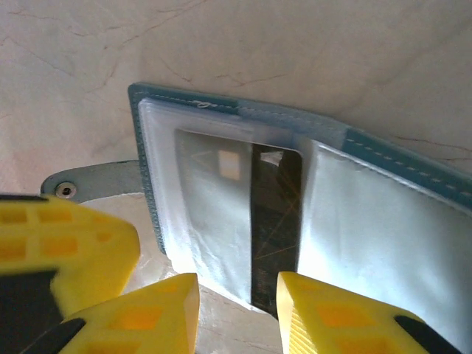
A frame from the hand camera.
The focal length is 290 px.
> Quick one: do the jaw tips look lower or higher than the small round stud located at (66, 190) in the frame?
lower
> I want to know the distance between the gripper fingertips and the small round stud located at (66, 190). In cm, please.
10.8 centimetres
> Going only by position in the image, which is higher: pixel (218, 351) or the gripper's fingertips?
the gripper's fingertips
